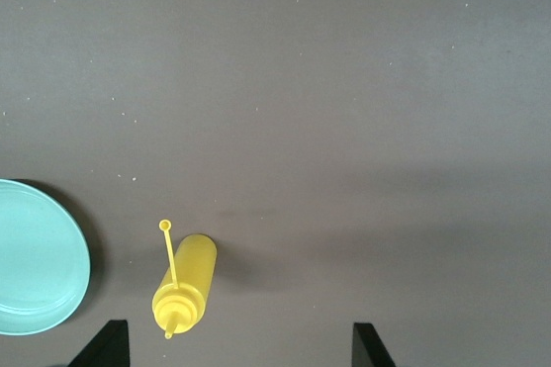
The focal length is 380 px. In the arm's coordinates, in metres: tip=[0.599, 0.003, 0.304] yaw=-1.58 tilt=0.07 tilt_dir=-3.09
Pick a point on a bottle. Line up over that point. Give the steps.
Bottle: pixel (180, 298)
Where the gripper would land: (256, 193)
Error right in the image ≈ -0.064 m
Error up in the image ≈ -0.063 m
Image right, in the arm's axes = (cos(yaw), sin(yaw)) = (cos(-1.58), sin(-1.58)) = (-0.009, -1.000)
Image up, in the arm's axes = (-sin(yaw), cos(yaw)) = (1.000, -0.009)
Move = error right × image right + error up × image up = -0.064 × (-0.009, -1.000) + (-0.063) × (1.000, -0.009) = (-0.062, 0.065) m
Goal = tip + move = (0.599, 0.003) + (-0.062, 0.065) = (0.537, 0.068) m
Distance to move = √((-0.062)² + 0.065²) = 0.090 m
Lined up to begin with (within 0.02 m)? 0.090 ≥ 0.02, so no
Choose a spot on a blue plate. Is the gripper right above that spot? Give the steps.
Blue plate: pixel (20, 253)
Where the gripper would land: (256, 193)
Error right in the image ≈ -0.295 m
Error up in the image ≈ -0.071 m
Image right, in the arm's axes = (cos(yaw), sin(yaw)) = (cos(-1.58), sin(-1.58)) = (-0.009, -1.000)
Image up, in the arm's axes = (-sin(yaw), cos(yaw)) = (1.000, -0.009)
Move = error right × image right + error up × image up = -0.295 × (-0.009, -1.000) + (-0.071) × (1.000, -0.009) = (-0.068, 0.296) m
Goal = tip + move = (0.599, 0.003) + (-0.068, 0.296) = (0.531, 0.299) m
Distance to move = √((-0.068)² + 0.296²) = 0.304 m
Lined up (within 0.02 m)? 0.304 ≥ 0.02, so no
